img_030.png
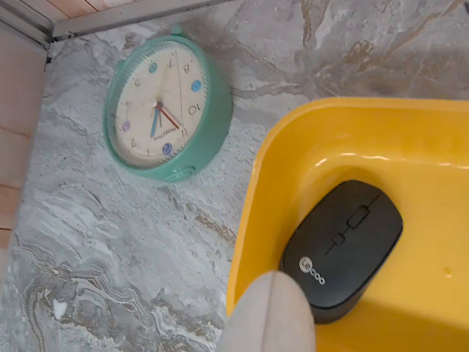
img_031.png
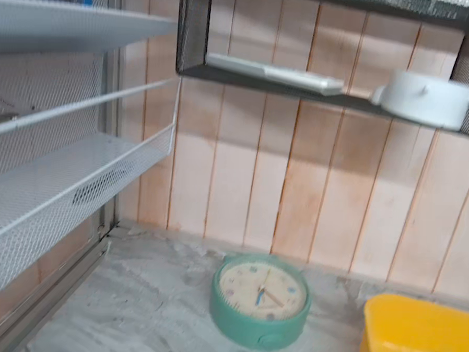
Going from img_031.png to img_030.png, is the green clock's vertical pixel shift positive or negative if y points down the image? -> Negative
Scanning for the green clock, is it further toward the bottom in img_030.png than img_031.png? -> No
